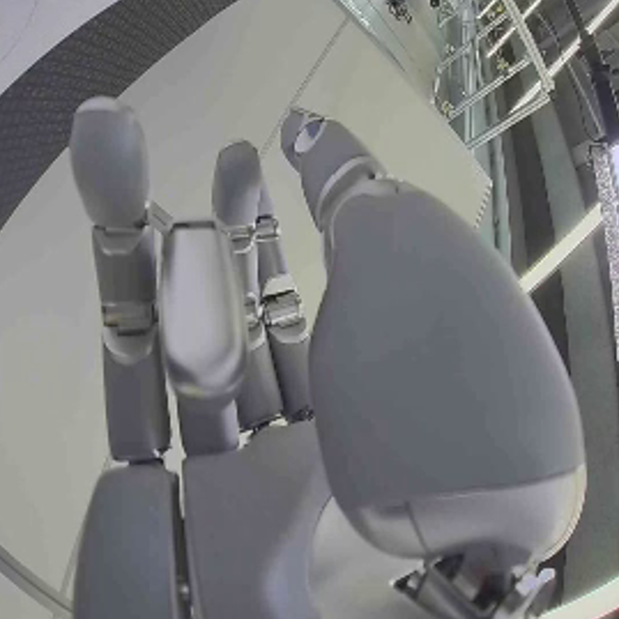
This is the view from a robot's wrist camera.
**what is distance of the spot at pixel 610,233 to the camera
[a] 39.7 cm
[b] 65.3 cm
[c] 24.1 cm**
[a] 39.7 cm

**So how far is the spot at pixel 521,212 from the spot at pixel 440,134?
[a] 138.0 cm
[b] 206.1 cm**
[a] 138.0 cm

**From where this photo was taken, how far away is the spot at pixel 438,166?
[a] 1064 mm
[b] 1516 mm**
[a] 1064 mm

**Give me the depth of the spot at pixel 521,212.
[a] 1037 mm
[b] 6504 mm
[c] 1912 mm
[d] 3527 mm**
[c] 1912 mm

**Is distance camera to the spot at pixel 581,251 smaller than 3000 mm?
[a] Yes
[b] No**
[a] Yes

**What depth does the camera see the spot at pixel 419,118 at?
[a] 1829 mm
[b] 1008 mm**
[b] 1008 mm

